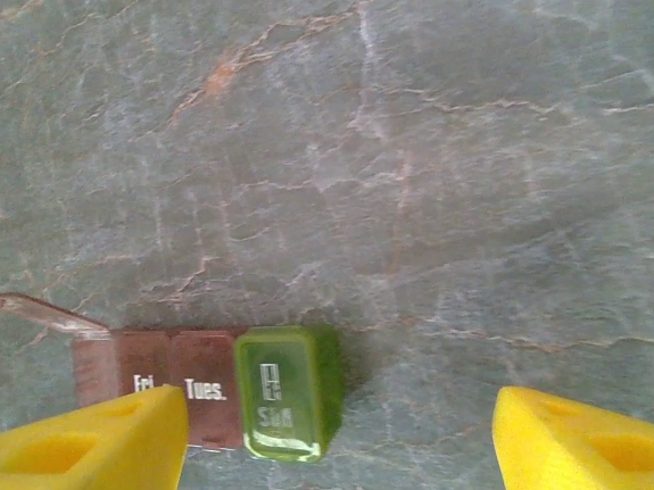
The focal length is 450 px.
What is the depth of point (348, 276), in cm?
15.3
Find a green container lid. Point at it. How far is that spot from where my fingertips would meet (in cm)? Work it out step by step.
Where the fingertips would meet: at (340, 407), depth: about 9.3 cm
Green container lid: at (287, 364), depth: about 13.6 cm
Forward = object depth - fingertip depth = 13.6 - 9.3 = 4.3 cm
Right of the fingertips: about -1.6 cm
Down from the fingertips: about 0.3 cm
Distance = sqrt(forward^2 + right^2 + down^2) = sqrt(4.3^2 + (-1.6)^2 + 0.3^2) = 4.6 cm
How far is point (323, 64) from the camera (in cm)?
15.6
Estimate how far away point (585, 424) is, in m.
0.073
